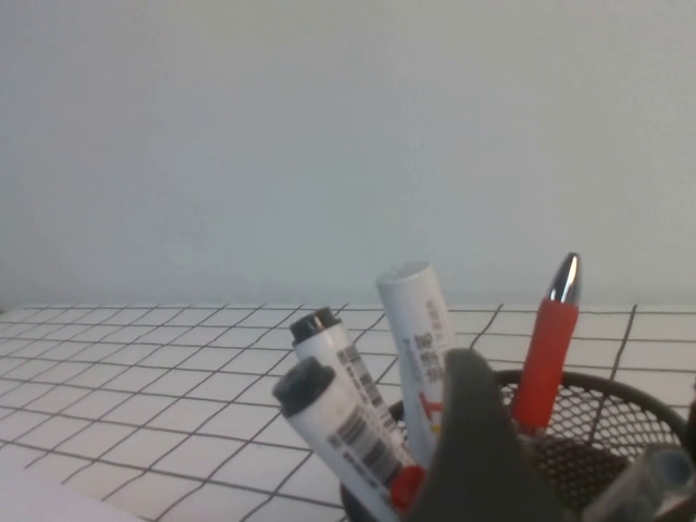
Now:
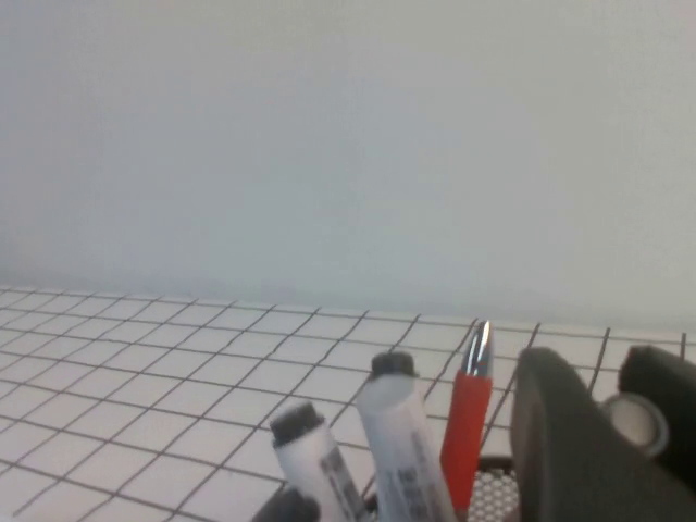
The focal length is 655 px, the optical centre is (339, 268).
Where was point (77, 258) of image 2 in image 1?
[112, 271]
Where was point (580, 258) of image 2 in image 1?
[603, 236]
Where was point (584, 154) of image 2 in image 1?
[600, 130]
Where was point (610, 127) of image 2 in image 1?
[624, 101]
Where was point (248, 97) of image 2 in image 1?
[271, 99]
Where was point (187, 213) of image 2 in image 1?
[215, 219]
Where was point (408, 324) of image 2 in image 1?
hidden
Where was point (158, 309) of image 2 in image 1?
[189, 315]
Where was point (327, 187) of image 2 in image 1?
[350, 182]
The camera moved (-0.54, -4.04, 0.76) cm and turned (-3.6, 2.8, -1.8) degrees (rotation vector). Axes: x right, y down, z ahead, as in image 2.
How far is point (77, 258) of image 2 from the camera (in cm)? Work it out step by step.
In image 1: (112, 271)
Lens distortion: small
Without the rotation = (112, 271) rotated by (3.6, -2.8, 1.8) degrees = (76, 222)
Shift in y = 222 - 258 = -36 px
Pixels from centre = 222 - 268 = -46 px
Depth = (focal length × move down - pixels from centre × move ahead) / shift = (655 × (-4.04) - (-46) × 0.76) / (-36) = (-2646.2 - (-34.96)) / (-36) = -2611.24 / (-36) = 72.5 cm
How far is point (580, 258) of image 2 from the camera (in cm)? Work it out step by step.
In image 1: (603, 236)
Lens distortion: small
Without the rotation = (603, 236) rotated by (3.6, -2.8, 1.8) degrees = (569, 203)
Shift in y = 203 - 258 = -55 px
Pixels from centre = 203 - 268 = -65 px
Depth = (focal length × move down - pixels from centre × move ahead) / shift = (655 × (-4.04) - (-65) × 0.76) / (-55) = (-2646.2 - (-49.4)) / (-55) = -2596.8 / (-55) = 47.2 cm
